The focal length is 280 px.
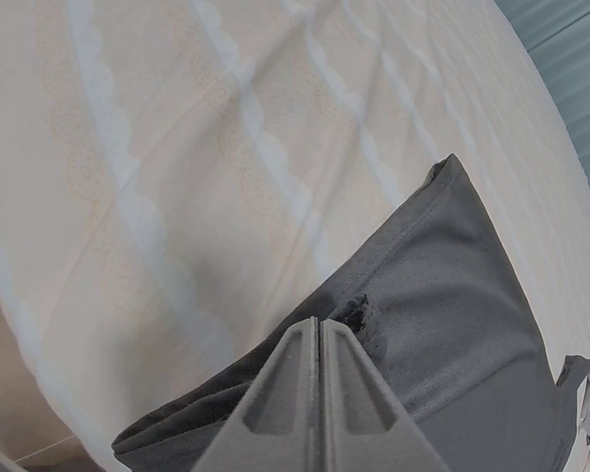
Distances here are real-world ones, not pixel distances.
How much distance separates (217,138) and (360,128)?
0.346 ft

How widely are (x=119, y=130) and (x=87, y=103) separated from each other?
0.023 meters

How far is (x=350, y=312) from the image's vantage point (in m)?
0.149

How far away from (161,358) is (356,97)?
20.5 centimetres

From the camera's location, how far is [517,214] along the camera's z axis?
29.0cm

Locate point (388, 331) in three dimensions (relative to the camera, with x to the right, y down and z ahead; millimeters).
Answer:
(56, 60, 163)

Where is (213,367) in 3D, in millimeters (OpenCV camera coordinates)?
(-38, 61, 123)

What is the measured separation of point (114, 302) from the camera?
10.8cm

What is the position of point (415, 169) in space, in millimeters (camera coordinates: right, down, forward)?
(98, -53, 208)

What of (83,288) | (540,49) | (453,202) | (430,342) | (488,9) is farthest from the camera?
(540,49)

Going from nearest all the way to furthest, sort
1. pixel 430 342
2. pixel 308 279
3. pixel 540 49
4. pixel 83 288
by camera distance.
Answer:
pixel 83 288, pixel 308 279, pixel 430 342, pixel 540 49

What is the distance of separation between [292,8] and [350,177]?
14.9 centimetres

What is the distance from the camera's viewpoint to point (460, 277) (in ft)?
0.653

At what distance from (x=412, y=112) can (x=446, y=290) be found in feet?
0.518

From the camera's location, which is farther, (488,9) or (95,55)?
(488,9)

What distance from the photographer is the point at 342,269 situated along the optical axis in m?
0.161

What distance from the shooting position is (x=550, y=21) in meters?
0.705

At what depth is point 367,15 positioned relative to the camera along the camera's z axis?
219mm

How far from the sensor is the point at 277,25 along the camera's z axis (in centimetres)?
16.6

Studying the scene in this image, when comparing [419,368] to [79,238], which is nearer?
[79,238]

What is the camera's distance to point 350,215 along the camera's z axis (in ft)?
0.559

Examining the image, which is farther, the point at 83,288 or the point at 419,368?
the point at 419,368

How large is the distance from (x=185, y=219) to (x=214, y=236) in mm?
15
